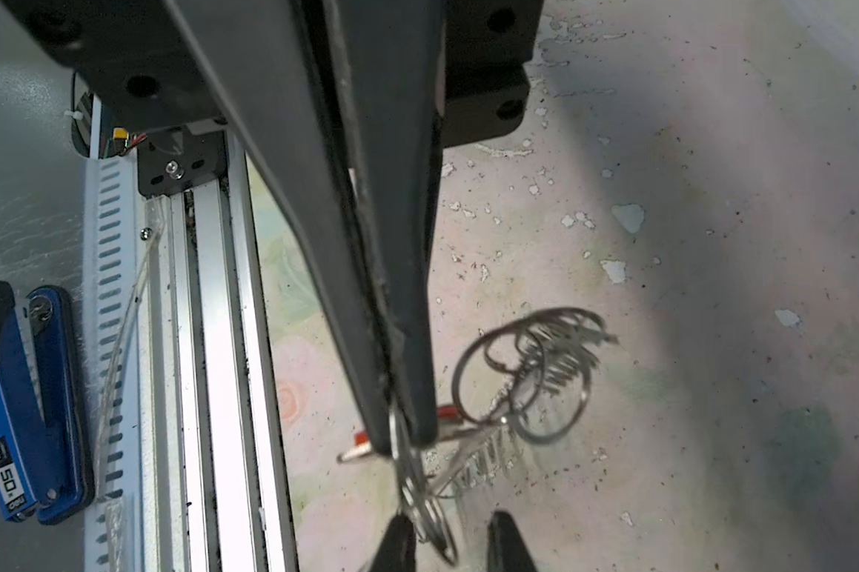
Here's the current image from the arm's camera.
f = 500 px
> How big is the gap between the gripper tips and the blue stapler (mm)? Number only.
348
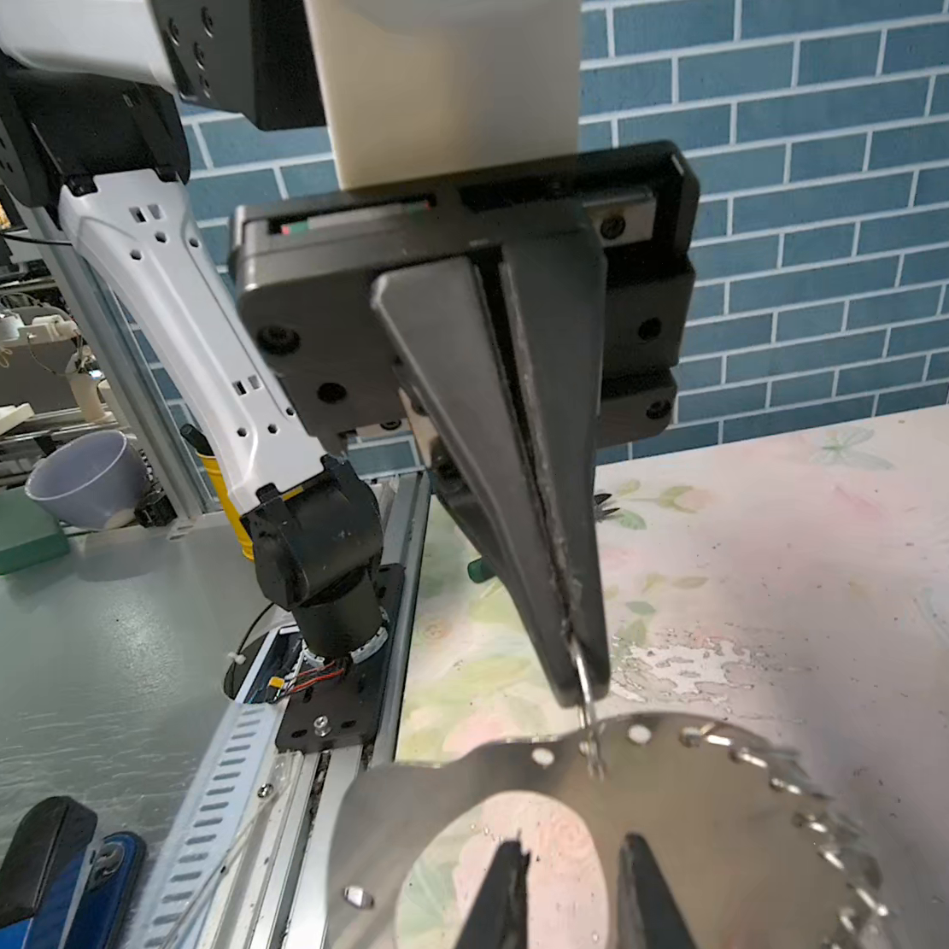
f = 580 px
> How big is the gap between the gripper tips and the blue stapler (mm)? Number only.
353
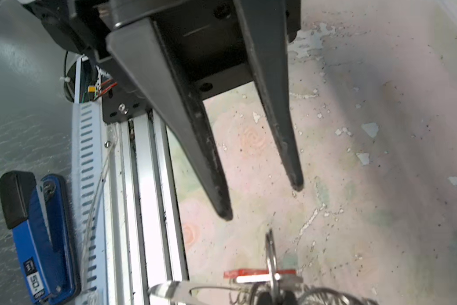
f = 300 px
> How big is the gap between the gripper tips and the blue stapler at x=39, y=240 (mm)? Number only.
361
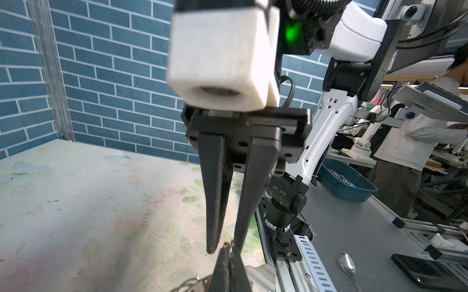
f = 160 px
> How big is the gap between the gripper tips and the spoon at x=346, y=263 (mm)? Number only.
423
